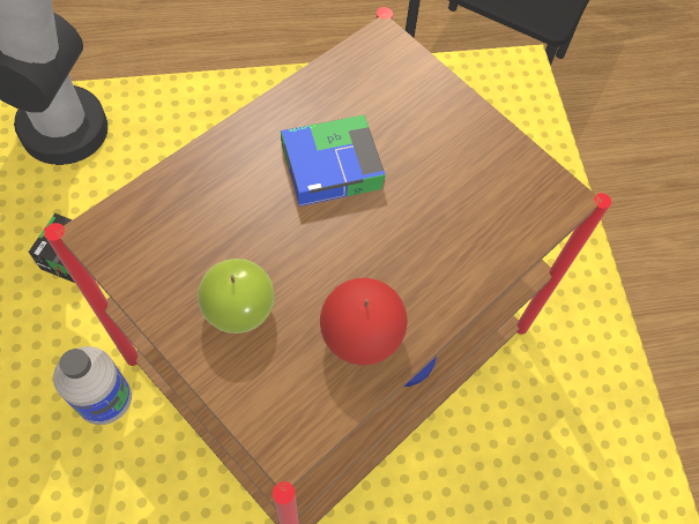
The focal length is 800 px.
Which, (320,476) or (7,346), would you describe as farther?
(7,346)

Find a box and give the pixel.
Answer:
(332,159)

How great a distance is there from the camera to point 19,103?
104.3cm

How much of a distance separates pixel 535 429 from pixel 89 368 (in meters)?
0.544

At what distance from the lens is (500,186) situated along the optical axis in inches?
30.06

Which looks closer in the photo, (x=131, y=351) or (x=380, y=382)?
(x=380, y=382)

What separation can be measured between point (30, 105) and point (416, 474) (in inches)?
26.53

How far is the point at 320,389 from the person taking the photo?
66.8 centimetres

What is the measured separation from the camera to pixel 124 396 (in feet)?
3.197

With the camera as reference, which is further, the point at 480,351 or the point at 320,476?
the point at 480,351

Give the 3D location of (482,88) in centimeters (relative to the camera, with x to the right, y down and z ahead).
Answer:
(21.1, -27.6, 124.7)

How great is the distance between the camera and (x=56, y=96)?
1063 millimetres

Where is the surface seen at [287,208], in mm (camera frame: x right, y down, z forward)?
(-57, -50, 743)

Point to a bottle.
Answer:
[93,384]

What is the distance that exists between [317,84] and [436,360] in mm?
317

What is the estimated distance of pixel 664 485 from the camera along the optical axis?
3.225ft

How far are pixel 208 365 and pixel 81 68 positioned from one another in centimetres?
194.4

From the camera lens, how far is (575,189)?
766mm

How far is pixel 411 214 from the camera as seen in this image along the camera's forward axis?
74.6 centimetres
